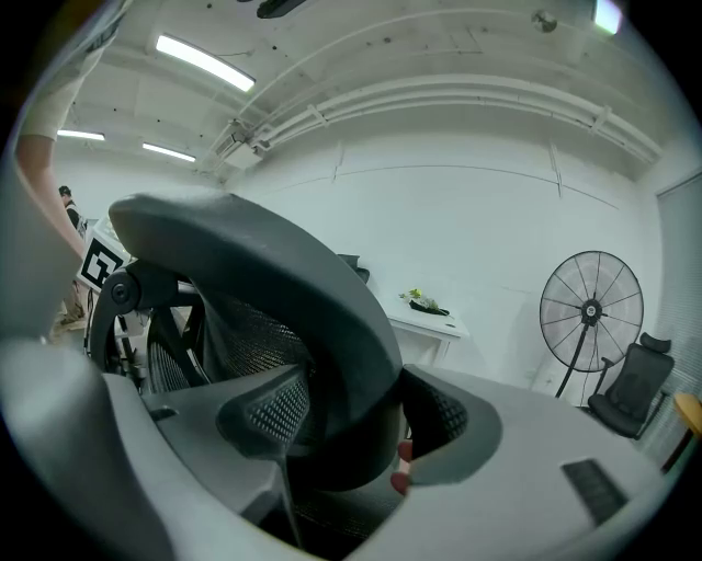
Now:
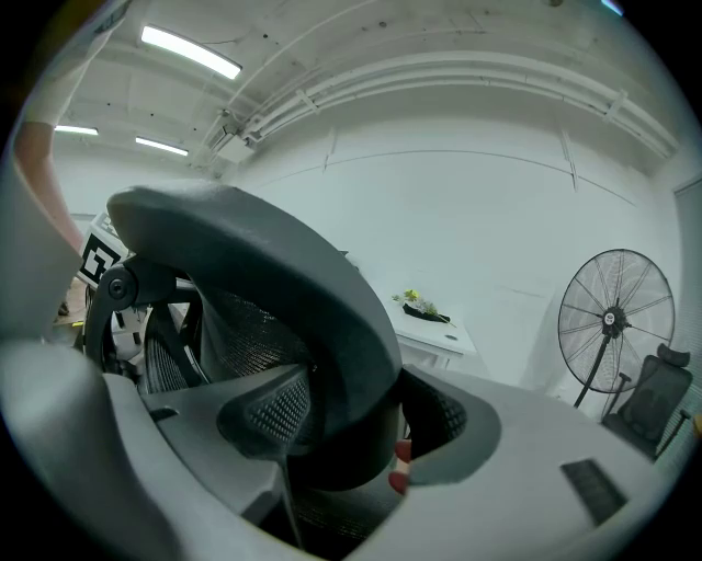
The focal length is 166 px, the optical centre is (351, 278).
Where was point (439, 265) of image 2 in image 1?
[438, 267]
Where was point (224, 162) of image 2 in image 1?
[229, 168]
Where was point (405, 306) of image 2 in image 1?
[411, 302]
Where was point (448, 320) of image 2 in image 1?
[447, 313]
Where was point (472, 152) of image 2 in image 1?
[467, 168]
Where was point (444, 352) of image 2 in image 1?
[444, 336]
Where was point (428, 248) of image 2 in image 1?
[429, 252]
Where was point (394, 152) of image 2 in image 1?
[398, 167]
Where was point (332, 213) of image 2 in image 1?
[343, 221]
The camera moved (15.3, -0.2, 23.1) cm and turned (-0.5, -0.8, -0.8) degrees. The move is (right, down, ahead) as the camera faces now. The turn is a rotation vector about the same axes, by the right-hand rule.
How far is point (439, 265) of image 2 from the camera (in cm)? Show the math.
Same point in image 1: (438, 267)
Lens distortion: small
Corrected for the turn = (438, 267) rotated by (0.5, 0.8, 0.8) degrees = (441, 267)
Shift in x = 441 - 439 = 2 px, too small to triangulate
Depth by eye ≈ 135.4 cm
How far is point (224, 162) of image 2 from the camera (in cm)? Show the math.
Same point in image 1: (229, 168)
Lens distortion: too large to triangulate
Depth by eye ≈ 368.3 cm
